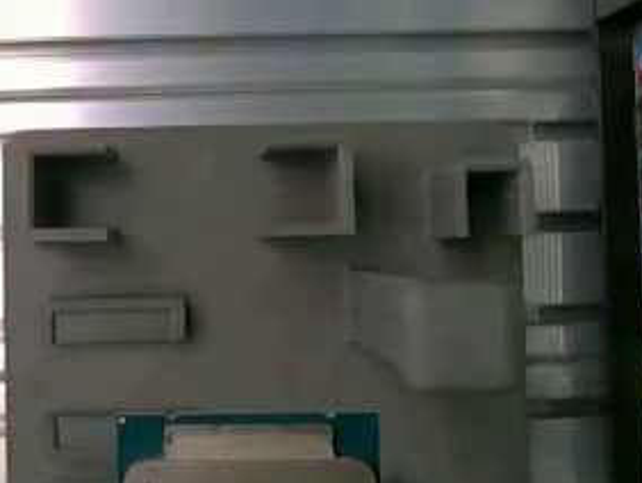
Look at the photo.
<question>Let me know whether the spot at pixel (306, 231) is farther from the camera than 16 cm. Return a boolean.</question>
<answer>True</answer>
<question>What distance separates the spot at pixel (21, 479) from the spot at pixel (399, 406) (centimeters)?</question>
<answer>Between the spot at pixel (21, 479) and the spot at pixel (399, 406), the distance is 16.0 cm.</answer>
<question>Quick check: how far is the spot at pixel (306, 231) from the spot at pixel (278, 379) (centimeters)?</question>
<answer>A straight line from the spot at pixel (306, 231) to the spot at pixel (278, 379) would be 7.3 cm long.</answer>
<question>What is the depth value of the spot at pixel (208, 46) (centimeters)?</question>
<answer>The distance between the lens and the spot at pixel (208, 46) is 38.3 cm.</answer>
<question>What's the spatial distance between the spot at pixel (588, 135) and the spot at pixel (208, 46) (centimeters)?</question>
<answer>The 3D distance between the spot at pixel (588, 135) and the spot at pixel (208, 46) comes to 16.9 cm.</answer>
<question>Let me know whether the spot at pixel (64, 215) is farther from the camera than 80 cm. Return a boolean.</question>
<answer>False</answer>
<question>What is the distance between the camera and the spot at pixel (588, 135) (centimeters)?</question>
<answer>The distance between the lens and the spot at pixel (588, 135) is 40.8 cm.</answer>
